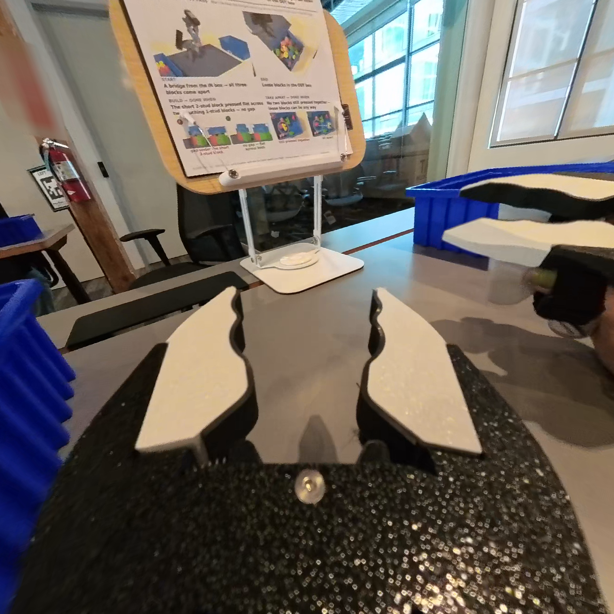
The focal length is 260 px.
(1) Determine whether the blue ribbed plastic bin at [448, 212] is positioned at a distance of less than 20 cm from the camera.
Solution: No
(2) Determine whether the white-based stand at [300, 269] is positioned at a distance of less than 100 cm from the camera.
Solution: Yes
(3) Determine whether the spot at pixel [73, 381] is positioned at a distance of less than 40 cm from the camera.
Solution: Yes
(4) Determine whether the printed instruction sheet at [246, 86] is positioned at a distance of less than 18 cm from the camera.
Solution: No
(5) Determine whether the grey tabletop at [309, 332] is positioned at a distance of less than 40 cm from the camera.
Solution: Yes
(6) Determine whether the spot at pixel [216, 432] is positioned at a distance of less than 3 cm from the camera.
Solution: No
